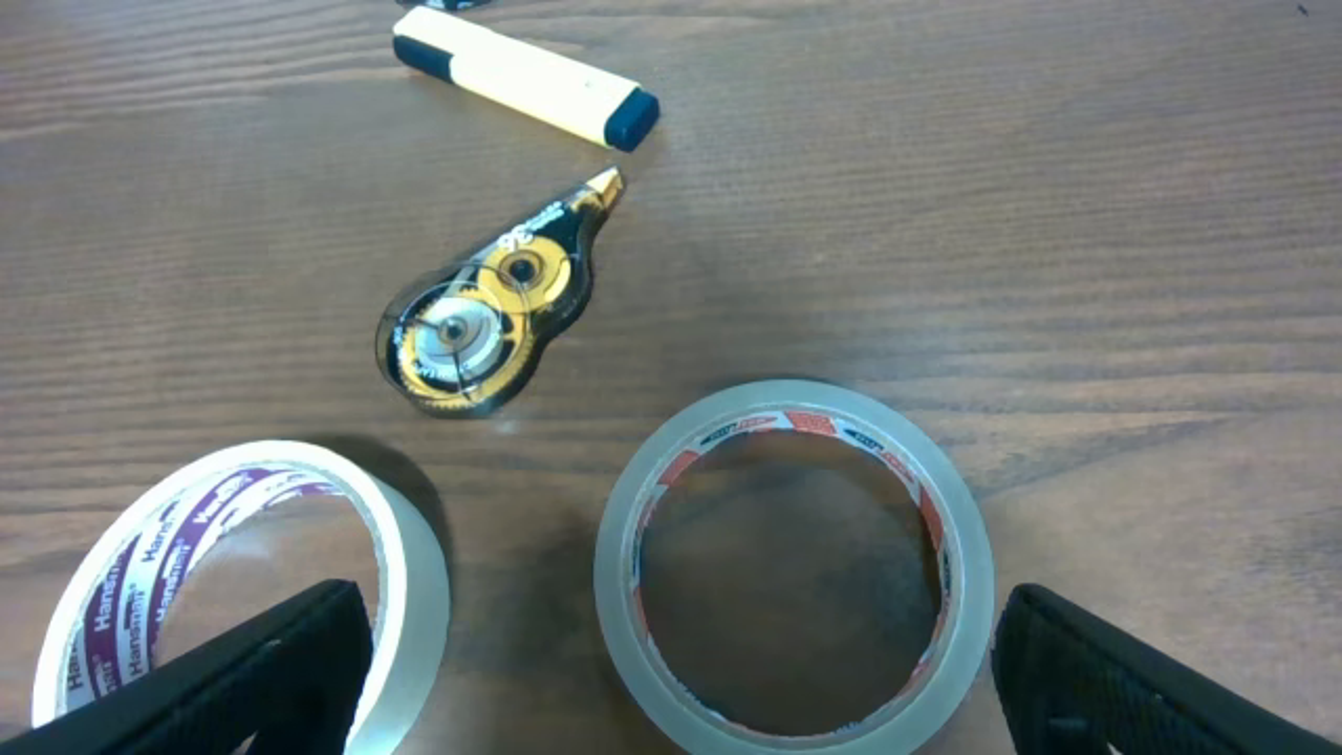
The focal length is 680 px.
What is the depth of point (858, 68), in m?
0.249
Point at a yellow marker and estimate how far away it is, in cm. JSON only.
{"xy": [567, 93], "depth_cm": 24.3}
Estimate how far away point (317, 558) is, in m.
0.189
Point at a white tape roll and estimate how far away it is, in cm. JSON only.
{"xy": [776, 405], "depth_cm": 18.0}
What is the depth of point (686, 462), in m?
0.185
